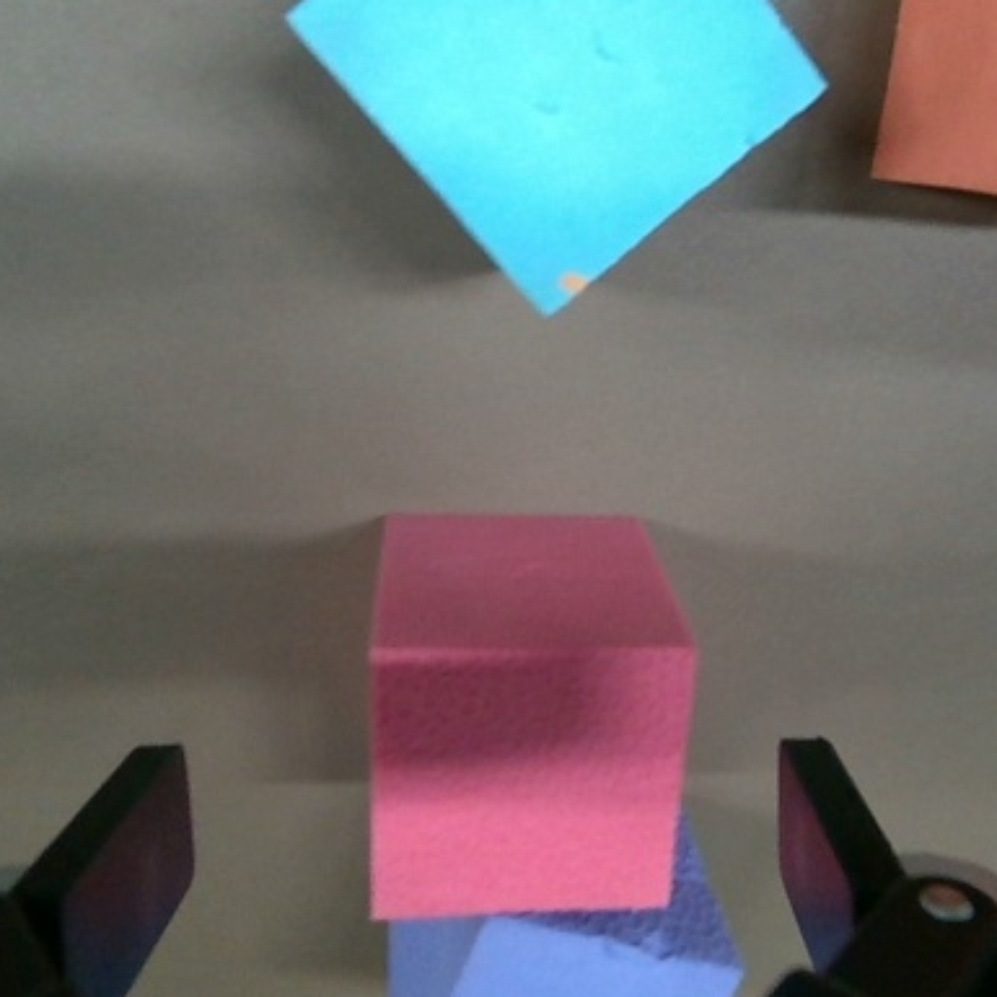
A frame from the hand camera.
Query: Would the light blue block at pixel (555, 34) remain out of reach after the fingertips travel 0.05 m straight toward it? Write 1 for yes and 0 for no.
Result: 1
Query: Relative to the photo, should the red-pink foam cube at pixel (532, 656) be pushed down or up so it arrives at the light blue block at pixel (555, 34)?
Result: up
